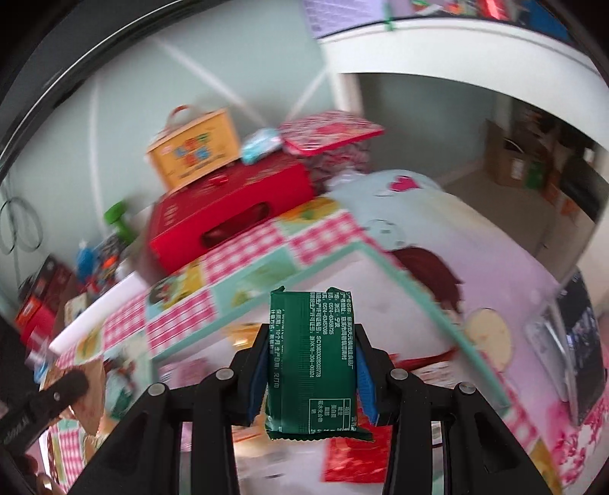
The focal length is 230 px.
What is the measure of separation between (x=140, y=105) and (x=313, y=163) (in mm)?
485

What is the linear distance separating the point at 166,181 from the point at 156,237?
167mm

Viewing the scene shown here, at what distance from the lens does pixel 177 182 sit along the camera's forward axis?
46.5cm

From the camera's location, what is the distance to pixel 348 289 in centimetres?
25.4

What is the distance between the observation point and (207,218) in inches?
15.87

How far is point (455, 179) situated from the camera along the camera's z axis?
106.1 cm

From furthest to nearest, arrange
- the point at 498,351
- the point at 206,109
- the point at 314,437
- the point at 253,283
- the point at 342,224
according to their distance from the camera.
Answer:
1. the point at 206,109
2. the point at 342,224
3. the point at 253,283
4. the point at 498,351
5. the point at 314,437

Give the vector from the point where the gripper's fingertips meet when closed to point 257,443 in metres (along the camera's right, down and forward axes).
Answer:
(-0.039, 0.093, 0.006)

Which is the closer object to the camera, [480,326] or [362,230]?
[480,326]

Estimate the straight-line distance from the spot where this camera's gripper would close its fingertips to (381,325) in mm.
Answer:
114

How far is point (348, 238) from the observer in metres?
0.305

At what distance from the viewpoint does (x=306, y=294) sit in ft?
0.372

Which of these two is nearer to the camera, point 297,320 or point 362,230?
point 297,320

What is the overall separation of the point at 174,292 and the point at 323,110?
63.9 centimetres

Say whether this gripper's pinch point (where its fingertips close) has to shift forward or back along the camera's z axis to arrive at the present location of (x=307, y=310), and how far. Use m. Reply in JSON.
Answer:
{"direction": "back", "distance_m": 0.020}

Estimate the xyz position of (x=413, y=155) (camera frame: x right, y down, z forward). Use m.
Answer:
(0.438, -0.475, 0.830)

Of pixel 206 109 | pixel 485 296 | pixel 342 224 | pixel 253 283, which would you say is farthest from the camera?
pixel 206 109

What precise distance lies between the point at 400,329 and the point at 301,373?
0.147 metres

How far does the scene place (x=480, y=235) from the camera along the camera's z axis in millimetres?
252

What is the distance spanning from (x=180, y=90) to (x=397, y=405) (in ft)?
2.267

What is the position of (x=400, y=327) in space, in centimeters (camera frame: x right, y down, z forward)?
(8.9, 5.7, 21.0)

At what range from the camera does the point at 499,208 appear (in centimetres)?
88.2

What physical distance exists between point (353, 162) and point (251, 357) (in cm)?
54.7

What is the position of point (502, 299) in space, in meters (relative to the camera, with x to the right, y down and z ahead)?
(0.214, 0.034, 0.191)

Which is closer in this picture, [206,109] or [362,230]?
[362,230]

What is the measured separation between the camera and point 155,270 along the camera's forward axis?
16.33 inches

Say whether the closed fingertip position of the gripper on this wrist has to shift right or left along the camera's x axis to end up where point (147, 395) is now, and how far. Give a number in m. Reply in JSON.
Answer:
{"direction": "left", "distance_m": 0.056}
